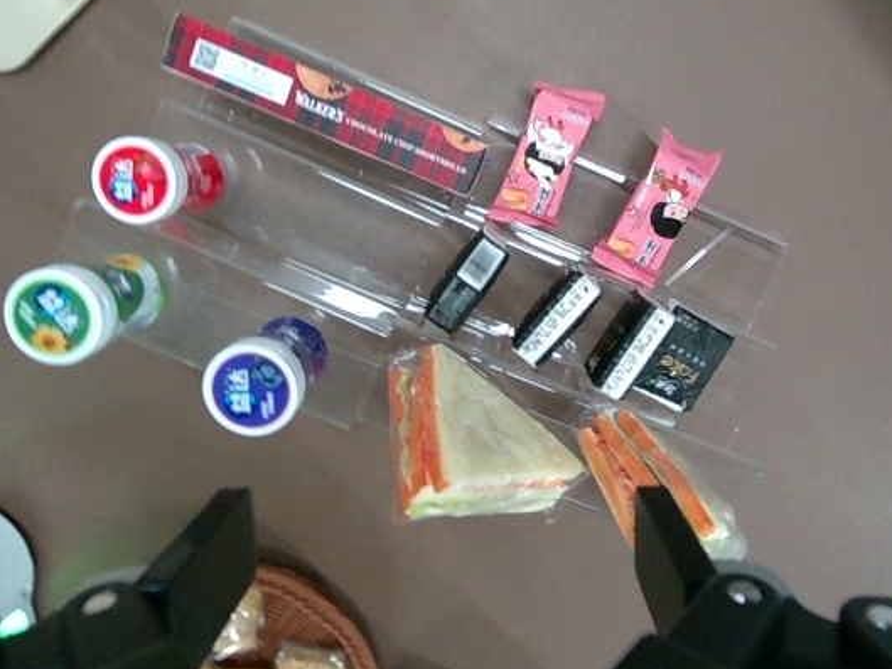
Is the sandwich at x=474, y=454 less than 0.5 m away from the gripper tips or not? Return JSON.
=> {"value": true}
